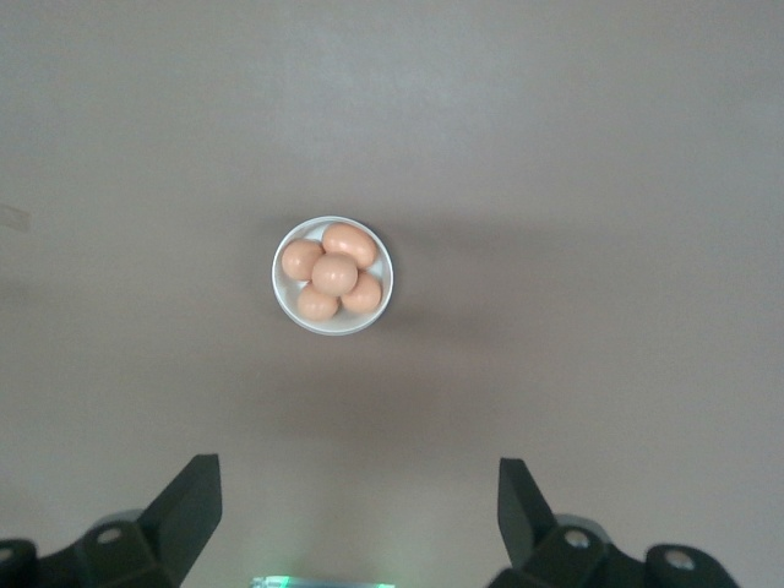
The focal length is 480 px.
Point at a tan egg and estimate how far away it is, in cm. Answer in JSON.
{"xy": [341, 238], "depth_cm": 46.2}
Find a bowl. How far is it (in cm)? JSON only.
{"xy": [347, 324], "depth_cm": 48.4}
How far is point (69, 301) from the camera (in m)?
0.53
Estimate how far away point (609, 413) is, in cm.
55.7
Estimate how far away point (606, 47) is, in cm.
44.3
